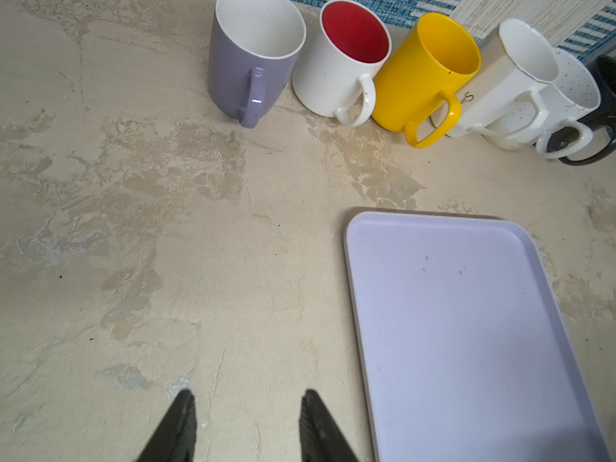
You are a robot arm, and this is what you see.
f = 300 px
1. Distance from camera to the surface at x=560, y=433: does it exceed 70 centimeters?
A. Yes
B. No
B
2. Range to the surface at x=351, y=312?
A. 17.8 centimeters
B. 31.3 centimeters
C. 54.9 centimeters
B
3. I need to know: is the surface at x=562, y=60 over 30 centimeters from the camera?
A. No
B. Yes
B
